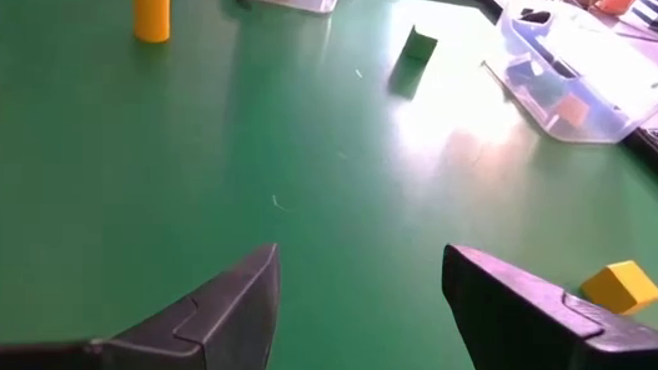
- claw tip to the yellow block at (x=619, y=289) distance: 26.7 cm.
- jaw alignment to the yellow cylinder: Left 17.3 cm / up 7.2 cm.
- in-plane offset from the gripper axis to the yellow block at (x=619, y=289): Right 19.3 cm / down 11.0 cm.
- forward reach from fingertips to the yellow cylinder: 29.5 cm.
